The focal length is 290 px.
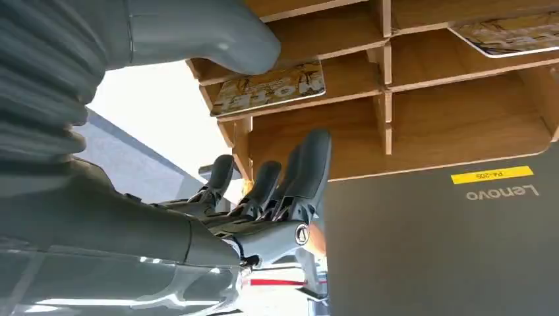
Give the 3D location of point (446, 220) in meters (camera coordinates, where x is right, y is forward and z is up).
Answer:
(0.170, 0.289, -0.062)

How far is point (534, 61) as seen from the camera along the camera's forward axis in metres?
0.146

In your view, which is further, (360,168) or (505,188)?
(505,188)

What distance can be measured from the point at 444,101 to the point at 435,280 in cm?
16.2

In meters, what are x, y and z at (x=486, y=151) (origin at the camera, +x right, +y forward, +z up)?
(0.135, 0.184, 0.006)

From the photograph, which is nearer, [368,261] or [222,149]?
[368,261]

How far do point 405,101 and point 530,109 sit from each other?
79 mm

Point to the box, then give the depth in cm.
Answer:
(270,86), 14.0 cm

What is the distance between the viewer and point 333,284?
279 millimetres

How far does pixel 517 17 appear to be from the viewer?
0.431ft

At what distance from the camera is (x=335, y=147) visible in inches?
8.32

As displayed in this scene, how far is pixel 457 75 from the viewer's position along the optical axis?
151mm

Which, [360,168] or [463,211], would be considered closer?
[360,168]

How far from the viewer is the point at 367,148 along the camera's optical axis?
20.4 cm

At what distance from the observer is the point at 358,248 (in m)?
0.295

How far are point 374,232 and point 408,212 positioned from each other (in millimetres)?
43

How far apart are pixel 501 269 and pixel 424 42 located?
0.707ft

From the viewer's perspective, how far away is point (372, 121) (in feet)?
0.697
